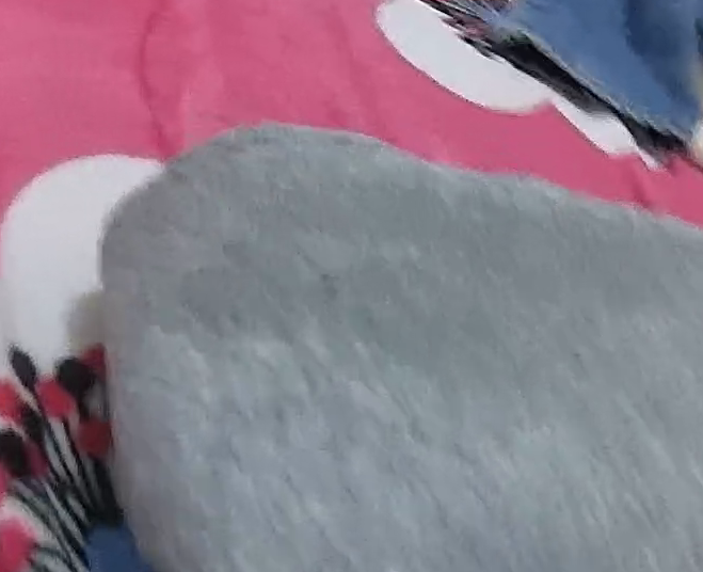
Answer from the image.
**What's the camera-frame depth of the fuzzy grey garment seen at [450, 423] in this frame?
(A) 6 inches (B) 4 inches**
(A)

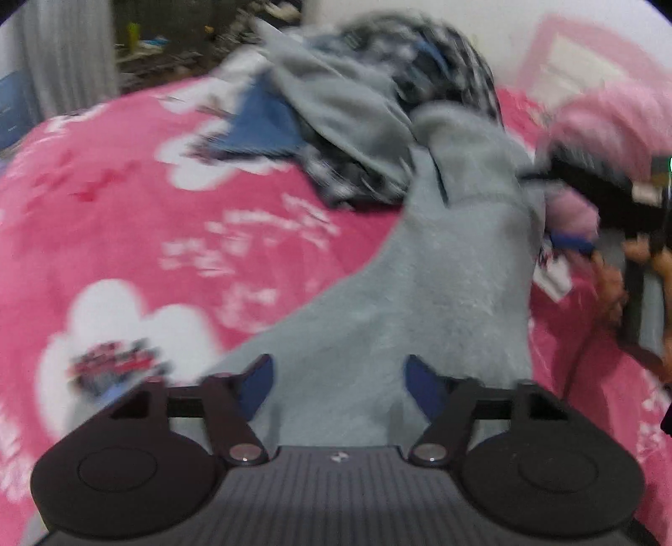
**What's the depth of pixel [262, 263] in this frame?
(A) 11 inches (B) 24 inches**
(A)

